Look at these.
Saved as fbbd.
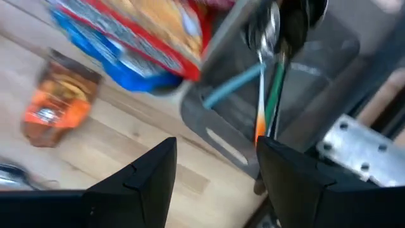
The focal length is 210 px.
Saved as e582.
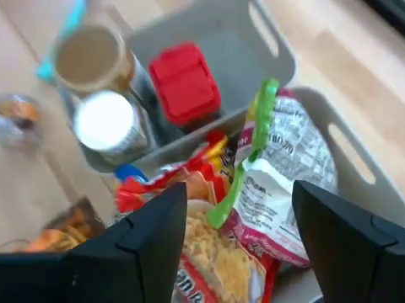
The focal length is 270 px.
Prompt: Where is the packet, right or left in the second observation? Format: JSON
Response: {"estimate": "right"}

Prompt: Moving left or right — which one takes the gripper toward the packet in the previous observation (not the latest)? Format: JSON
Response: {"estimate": "left"}

